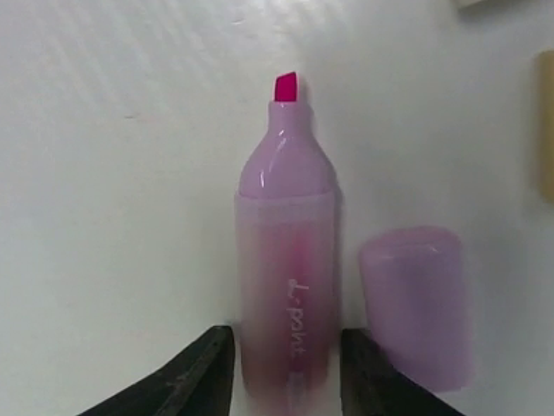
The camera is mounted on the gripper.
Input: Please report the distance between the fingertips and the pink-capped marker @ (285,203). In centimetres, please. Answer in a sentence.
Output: The distance from the fingertips to the pink-capped marker @ (285,203) is 4 cm.
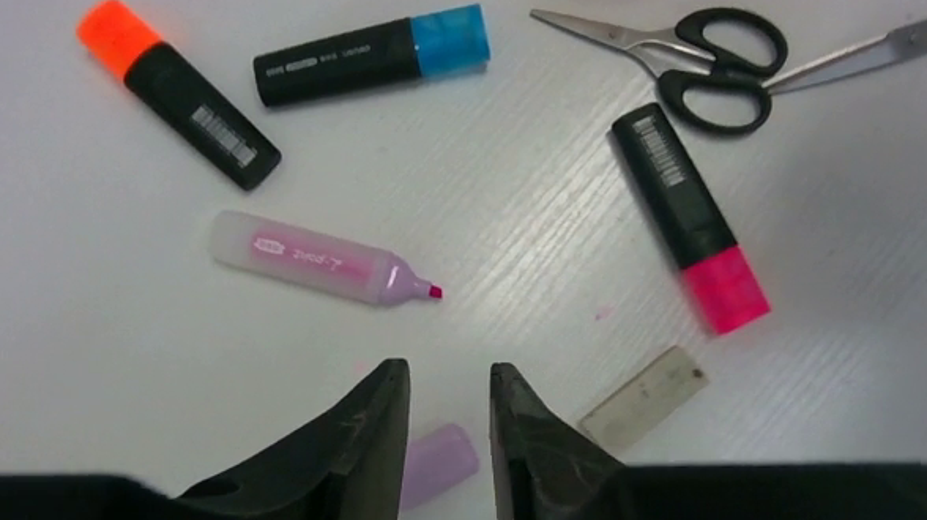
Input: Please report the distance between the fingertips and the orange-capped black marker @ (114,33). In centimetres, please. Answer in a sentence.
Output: The distance from the fingertips to the orange-capped black marker @ (114,33) is 24 cm.
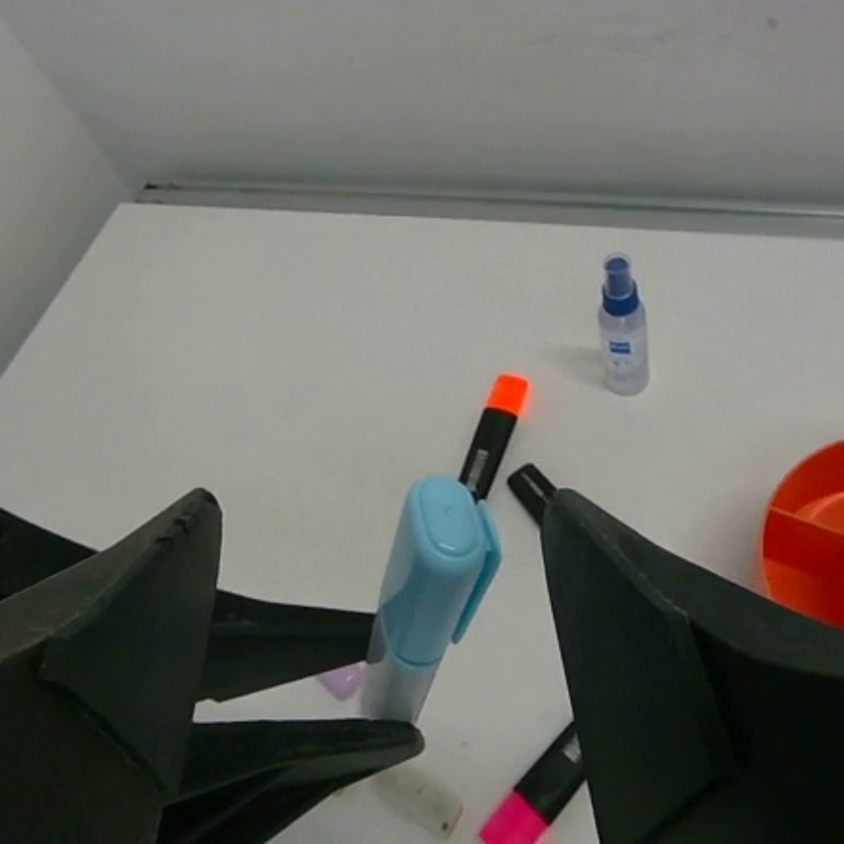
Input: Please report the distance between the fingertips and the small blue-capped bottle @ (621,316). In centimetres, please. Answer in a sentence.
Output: The distance from the fingertips to the small blue-capped bottle @ (621,316) is 38 cm.
